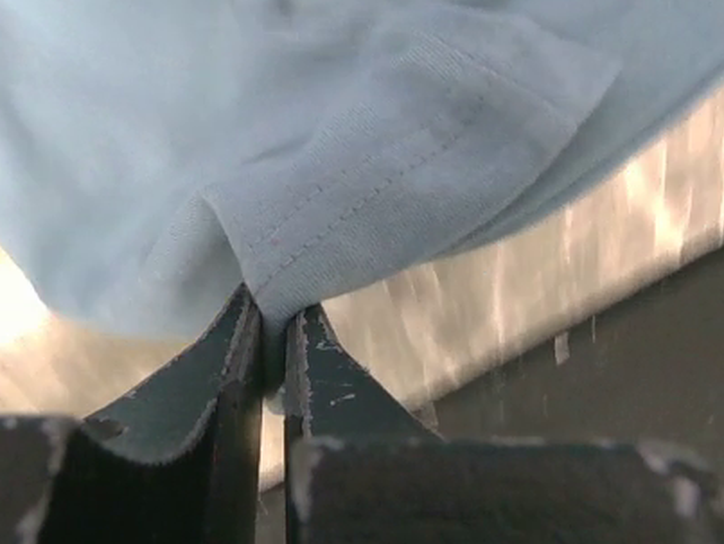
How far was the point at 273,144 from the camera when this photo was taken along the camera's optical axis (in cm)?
19.1

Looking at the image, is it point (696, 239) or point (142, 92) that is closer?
point (142, 92)

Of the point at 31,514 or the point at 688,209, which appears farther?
the point at 688,209

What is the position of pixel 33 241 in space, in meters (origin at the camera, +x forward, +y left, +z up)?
(0.195, 0.094, 0.009)

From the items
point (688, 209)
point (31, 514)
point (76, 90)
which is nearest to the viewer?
point (31, 514)

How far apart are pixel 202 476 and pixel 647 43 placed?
7.33 inches

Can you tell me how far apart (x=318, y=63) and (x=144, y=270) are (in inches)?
2.94

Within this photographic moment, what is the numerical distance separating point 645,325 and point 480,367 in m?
0.063

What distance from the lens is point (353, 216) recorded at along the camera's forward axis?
0.137 metres

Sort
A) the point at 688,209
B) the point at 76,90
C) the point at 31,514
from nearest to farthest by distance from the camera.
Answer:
the point at 31,514 → the point at 76,90 → the point at 688,209

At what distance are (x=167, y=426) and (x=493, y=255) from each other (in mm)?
175

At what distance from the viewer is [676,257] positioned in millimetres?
257

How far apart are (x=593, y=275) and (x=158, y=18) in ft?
0.545

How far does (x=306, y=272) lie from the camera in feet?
0.446

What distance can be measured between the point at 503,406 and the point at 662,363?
0.203ft

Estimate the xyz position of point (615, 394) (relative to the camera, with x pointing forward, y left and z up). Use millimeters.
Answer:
(266, -92, -44)

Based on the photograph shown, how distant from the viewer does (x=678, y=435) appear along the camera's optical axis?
0.917 ft

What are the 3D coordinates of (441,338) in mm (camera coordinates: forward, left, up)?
(242, -26, -22)

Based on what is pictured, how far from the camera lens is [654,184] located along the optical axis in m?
0.245

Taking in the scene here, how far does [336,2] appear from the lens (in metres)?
0.191

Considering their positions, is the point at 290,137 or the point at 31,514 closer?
the point at 31,514

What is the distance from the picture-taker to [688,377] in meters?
0.273

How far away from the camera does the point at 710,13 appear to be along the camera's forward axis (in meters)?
0.196
